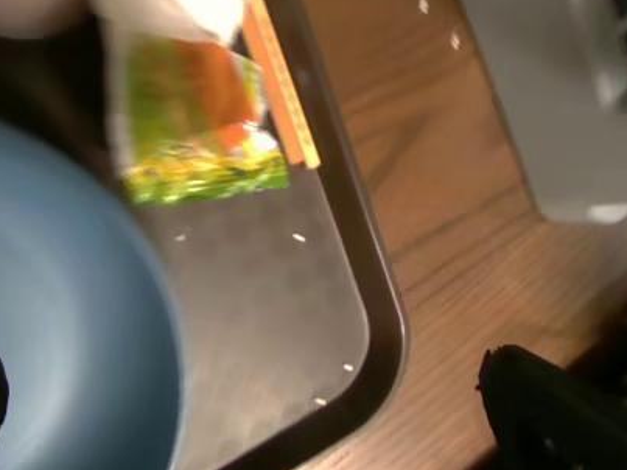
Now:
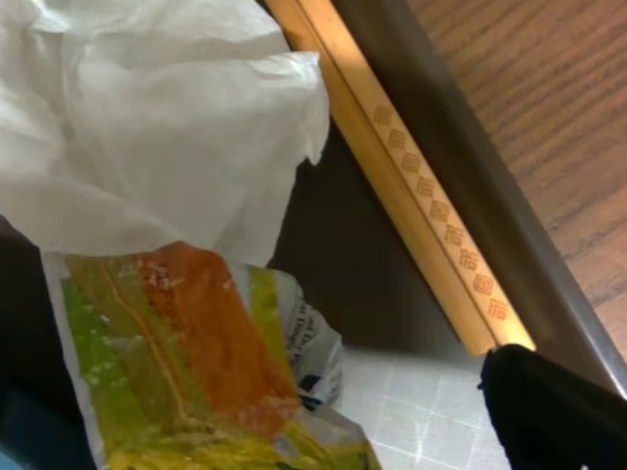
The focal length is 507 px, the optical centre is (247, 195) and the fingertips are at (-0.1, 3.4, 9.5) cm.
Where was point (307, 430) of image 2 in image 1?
[255, 143]
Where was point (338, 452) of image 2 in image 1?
[267, 156]
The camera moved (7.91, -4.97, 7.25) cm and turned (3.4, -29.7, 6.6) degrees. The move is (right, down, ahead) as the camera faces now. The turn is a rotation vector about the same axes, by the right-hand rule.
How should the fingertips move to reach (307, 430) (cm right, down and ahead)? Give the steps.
In image 1: (255, 143)
Lens distortion: small
With the camera's turn undone = (255, 143) rotated by (-3.4, 29.7, -6.6) degrees = (540, 150)
Parallax in y = 150 - 430 = -280 px
Pixels from centre = 150 - 195 = -45 px
Depth = (focal length · move down - pixels from centre · move ahead) / parallax = (507 · (-4.97) - (-45) · 7.25) / (-280) = (-2519.79 - (-326.25)) / (-280) = -2193.54 / (-280) = 7.8 cm
Right of the camera = (x - centre x) · depth / focal length = (307 - 247) · 7.8 / 507 = 0.9 cm
Down from the camera = (y - centre y) · depth / focal length = (430 - 195) · 7.8 / 507 = 3.6 cm
Offset = (right, down, depth) - fingertips = (0.9, 3.6, 7.8) - (-0.1, 3.4, 9.5) = (1.0, 0.2, -1.7) cm
If I closed now, would that point be between the fingertips? yes
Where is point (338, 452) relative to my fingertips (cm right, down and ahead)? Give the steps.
In image 1: (267, 156)
Lens distortion: small
With the camera's turn undone = (267, 156) rotated by (-3.4, 29.7, -6.6) degrees = (558, 163)
Parallax in y = 163 - 452 = -289 px
Pixels from centre = 163 - 195 = -32 px
Depth = (focal length · move down - pixels from centre · move ahead) / parallax = (507 · (-4.97) - (-32) · 7.25) / (-289) = (-2519.79 - (-232)) / (-289) = -2287.79 / (-289) = 7.9 cm
Right of the camera = (x - centre x) · depth / focal length = (338 - 247) · 7.9 / 507 = 1.4 cm
Down from the camera = (y - centre y) · depth / focal length = (452 - 195) · 7.9 / 507 = 4.0 cm
Offset = (right, down, depth) - fingertips = (1.4, 4.0, 7.9) - (-0.1, 3.4, 9.5) = (1.5, 0.6, -1.6) cm
If I closed now, would that point be between the fingertips? yes
